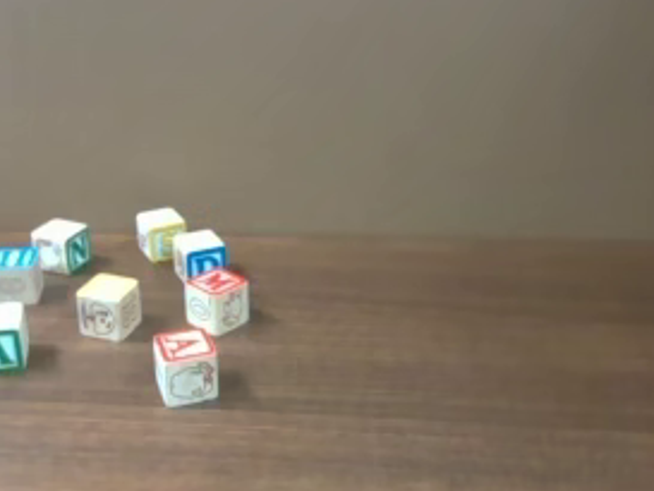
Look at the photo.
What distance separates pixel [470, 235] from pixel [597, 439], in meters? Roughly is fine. Best guess: 0.26 m.
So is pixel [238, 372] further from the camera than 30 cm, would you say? yes
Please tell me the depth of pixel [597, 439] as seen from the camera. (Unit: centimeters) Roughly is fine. Looks like 41 cm.
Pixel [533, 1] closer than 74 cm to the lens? yes
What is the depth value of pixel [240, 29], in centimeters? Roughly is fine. I'd estimate 57 cm.
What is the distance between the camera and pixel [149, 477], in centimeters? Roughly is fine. It's 37 cm away.
